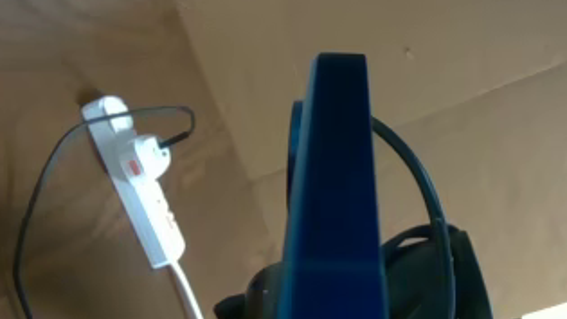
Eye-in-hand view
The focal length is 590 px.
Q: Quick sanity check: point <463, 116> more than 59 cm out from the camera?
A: yes
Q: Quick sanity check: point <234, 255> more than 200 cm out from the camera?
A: no
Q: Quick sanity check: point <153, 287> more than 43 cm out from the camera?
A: yes
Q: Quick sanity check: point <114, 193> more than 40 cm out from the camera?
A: yes
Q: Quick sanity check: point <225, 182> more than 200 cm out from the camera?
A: no
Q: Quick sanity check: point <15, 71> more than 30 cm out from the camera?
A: yes
